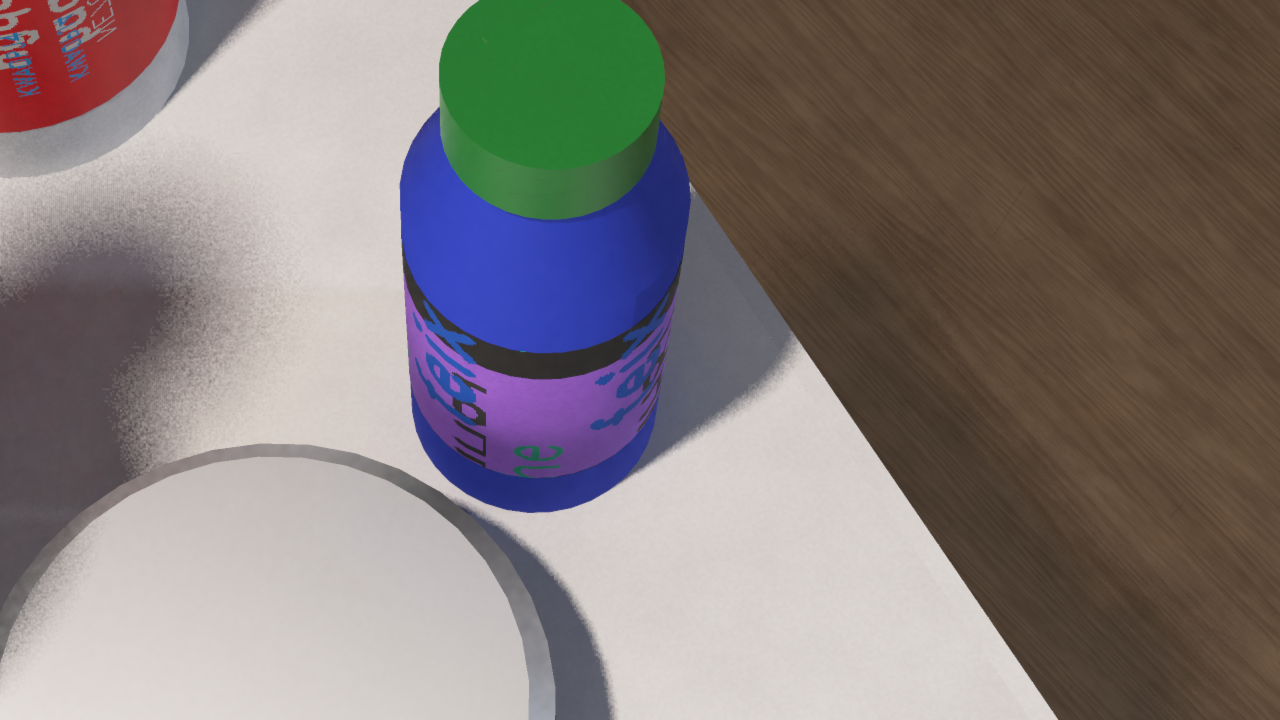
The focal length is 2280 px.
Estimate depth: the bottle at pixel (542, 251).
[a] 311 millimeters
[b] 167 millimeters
a
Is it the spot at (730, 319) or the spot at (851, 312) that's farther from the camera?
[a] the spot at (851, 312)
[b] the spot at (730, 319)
a
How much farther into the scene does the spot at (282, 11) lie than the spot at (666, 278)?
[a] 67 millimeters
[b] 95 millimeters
b
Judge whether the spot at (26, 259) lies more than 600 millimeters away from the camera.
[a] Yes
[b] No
b
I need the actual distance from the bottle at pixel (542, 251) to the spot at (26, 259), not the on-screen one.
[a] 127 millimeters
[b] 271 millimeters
a
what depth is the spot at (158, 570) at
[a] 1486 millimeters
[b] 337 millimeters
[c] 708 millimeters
b
